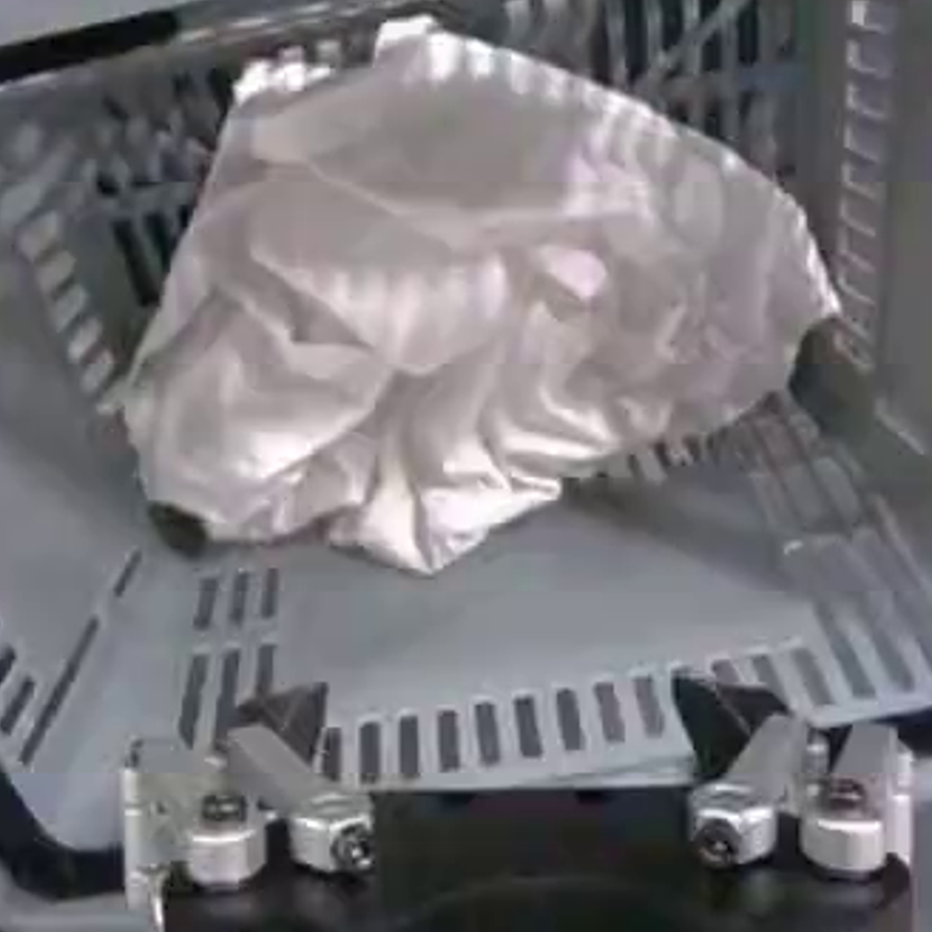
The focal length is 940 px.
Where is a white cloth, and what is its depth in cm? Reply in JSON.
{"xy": [501, 285], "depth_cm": 36.2}
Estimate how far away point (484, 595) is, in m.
0.421
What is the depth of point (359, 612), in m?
0.421
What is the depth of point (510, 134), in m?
0.360
